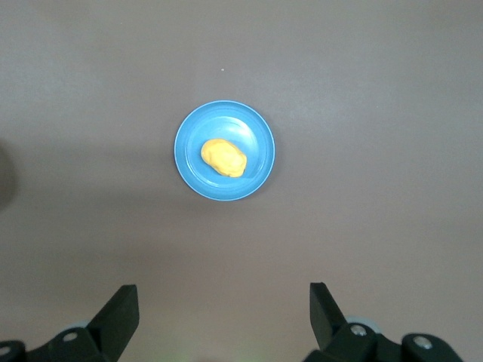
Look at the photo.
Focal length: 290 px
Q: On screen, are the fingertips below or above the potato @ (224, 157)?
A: below
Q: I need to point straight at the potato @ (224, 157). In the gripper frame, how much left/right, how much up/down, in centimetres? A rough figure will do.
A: left 2 centimetres, up 6 centimetres
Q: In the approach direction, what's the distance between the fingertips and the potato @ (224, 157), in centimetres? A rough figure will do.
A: 39 centimetres
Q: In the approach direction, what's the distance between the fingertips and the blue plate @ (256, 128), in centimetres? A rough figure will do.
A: 42 centimetres
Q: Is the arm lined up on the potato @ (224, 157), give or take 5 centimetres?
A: no
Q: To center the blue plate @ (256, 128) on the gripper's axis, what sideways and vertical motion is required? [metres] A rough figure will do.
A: right 0.04 metres, up 0.12 metres
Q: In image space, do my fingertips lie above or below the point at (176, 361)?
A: above
